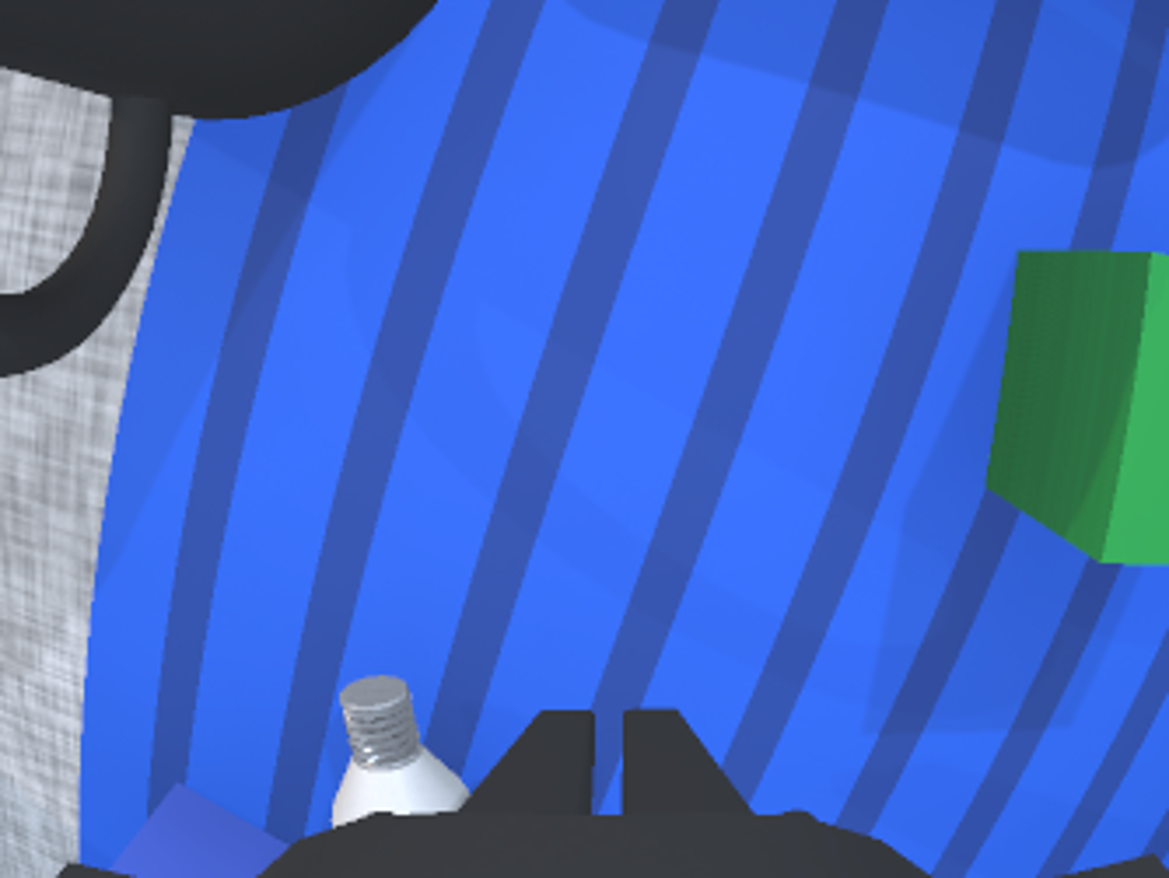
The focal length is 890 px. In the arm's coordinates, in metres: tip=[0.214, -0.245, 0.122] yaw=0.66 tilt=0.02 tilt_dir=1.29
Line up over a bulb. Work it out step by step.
Bulb: at (390, 757)
Where the gripper would land: (610, 649)
Offset right in the image ~ -0.036 m
Offset up in the image ~ -0.012 m
Image right, in the arm's axes = (cos(yaw), sin(yaw)) = (cos(0.66), sin(0.66)) = (0.790, 0.613)
Image up, in the arm's axes = (-sin(yaw), cos(yaw)) = (-0.613, 0.790)
Move = offset right * image right + offset up * image up = -0.036 * (0.790, 0.613) + (-0.012) * (-0.613, 0.790) = (-0.021, -0.032) m
Goal = tip + move = (0.214, -0.245) + (-0.021, -0.032) = (0.193, -0.277) m
Length of the move = sqrt((-0.021)**2 + (-0.032)**2) = 0.038 m
Lined up before the move (within 0.02 m)? 0.038 >= 0.02, so no
